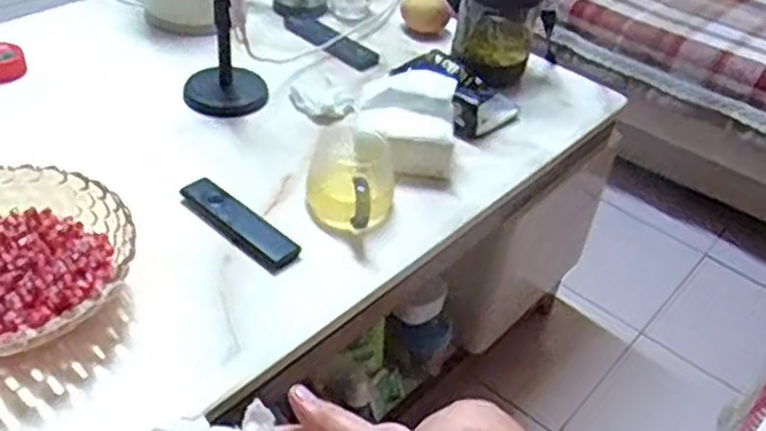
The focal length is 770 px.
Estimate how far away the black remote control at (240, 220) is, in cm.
82.8
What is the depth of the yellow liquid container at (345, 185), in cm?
85.7
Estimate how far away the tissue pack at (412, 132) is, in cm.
92.6
